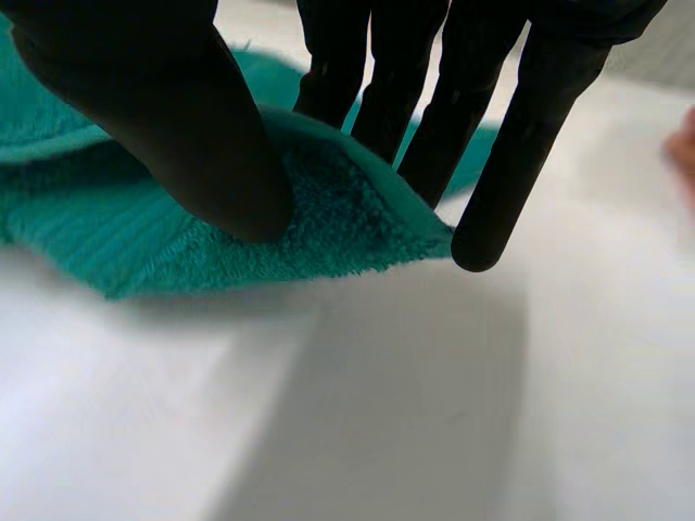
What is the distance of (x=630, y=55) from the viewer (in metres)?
0.53

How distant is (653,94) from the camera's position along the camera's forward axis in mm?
506

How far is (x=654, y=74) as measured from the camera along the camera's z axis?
53.6 cm

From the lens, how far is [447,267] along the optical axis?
0.27 meters
